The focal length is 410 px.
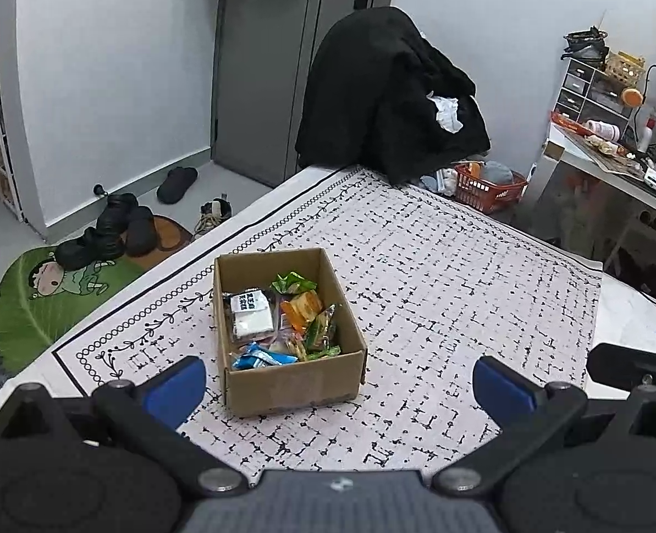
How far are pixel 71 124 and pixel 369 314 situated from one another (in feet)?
4.103

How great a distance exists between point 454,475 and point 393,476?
0.011 meters

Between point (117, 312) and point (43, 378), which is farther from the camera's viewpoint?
point (117, 312)

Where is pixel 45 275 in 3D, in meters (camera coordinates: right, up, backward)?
(-0.955, -0.032, -1.141)

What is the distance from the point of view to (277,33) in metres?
1.411

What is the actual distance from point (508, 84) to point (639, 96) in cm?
42.5

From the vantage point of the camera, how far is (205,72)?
1616 mm

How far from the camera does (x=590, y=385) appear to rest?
0.527 m

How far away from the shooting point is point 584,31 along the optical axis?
855 mm

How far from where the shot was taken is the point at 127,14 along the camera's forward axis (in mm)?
1129

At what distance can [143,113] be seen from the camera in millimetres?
1432

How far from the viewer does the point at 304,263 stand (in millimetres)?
576

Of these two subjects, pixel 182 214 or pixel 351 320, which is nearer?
pixel 351 320

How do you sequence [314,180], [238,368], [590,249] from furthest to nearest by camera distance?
1. [590,249]
2. [314,180]
3. [238,368]

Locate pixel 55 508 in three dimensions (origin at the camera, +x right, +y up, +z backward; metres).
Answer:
(-0.043, -0.037, -0.044)

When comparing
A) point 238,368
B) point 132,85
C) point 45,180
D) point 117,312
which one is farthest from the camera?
point 132,85

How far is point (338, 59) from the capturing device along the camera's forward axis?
0.872 meters

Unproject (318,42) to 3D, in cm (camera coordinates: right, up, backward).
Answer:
(-3.9, 82.4, -134.8)

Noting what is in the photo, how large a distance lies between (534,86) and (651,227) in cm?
54.4

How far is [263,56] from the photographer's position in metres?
1.497

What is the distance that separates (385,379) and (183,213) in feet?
4.177

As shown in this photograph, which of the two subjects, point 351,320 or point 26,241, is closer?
point 351,320

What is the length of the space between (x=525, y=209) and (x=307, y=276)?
2.200 feet
